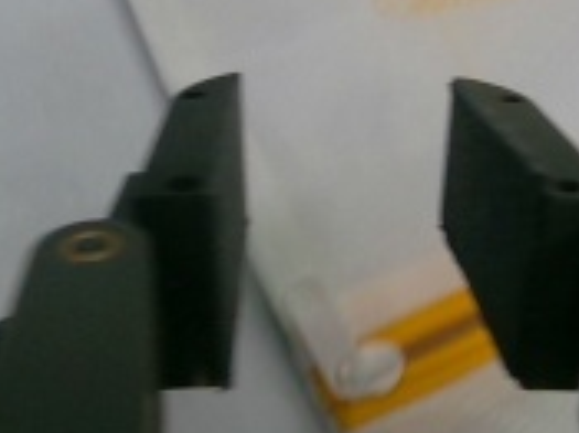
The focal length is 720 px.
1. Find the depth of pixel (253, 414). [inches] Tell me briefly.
Roughly 4.8 inches from the viewpoint.
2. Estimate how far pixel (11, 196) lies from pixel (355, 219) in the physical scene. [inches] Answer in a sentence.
That's roughly 2.5 inches.
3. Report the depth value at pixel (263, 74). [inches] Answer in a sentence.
It's roughly 5.8 inches from the lens.
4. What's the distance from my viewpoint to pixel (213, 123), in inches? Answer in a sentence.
The depth is 3.7 inches.
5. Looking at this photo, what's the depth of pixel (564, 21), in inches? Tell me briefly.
6.3 inches from the camera.
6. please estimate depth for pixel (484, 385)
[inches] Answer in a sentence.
The camera is 4.9 inches from pixel (484, 385).
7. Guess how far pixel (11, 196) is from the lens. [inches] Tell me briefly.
5.2 inches, roughly.
